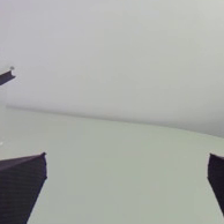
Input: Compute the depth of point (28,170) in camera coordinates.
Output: 8.8 centimetres.
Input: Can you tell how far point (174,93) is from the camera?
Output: 80.1 centimetres.
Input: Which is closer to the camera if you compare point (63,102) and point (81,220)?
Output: Point (81,220).
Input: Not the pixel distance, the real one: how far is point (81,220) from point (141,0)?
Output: 62.3 centimetres.
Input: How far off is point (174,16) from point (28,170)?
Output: 74.7 centimetres.
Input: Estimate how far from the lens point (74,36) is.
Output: 75.8 centimetres.
